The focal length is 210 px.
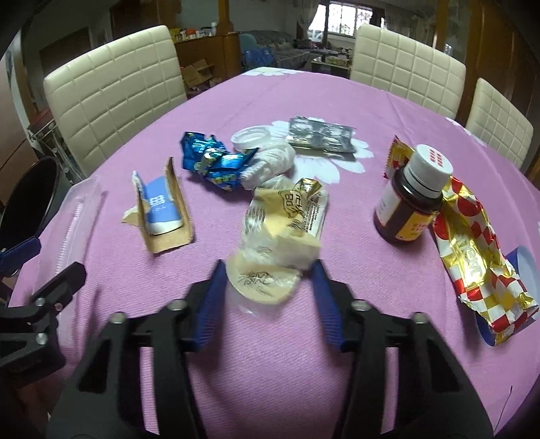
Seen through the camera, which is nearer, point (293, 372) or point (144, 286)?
point (293, 372)

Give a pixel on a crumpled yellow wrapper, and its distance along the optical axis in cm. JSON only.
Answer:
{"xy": [283, 220], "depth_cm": 11.3}

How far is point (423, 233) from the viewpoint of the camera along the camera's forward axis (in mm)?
143

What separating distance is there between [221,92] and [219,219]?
313mm

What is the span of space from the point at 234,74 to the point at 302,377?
244.4 centimetres

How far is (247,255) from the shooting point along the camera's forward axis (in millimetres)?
107

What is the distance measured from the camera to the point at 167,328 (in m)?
0.062

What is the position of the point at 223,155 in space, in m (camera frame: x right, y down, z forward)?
(-0.036, -0.048, 0.156)

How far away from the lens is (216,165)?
154mm

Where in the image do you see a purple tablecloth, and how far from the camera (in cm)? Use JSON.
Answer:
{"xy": [270, 354], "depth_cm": 9.6}

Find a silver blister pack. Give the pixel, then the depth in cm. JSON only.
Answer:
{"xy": [321, 134], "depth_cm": 21.5}

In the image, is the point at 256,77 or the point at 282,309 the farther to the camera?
the point at 256,77

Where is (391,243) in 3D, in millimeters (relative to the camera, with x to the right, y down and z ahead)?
(93, 20, 139)

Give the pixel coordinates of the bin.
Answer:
(30, 199)

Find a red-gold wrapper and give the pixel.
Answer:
(473,250)

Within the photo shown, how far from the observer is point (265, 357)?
0.095m

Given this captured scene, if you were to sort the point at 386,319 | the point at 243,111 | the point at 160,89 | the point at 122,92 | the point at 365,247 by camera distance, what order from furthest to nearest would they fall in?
the point at 160,89 → the point at 122,92 → the point at 243,111 → the point at 365,247 → the point at 386,319

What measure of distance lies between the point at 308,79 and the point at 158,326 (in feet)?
1.693

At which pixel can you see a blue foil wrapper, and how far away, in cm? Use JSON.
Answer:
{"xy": [216, 162], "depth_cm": 15.6}

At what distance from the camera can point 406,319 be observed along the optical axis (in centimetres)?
6.6

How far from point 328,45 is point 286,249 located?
5981mm

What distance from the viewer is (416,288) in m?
0.114

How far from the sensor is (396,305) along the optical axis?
10.9cm
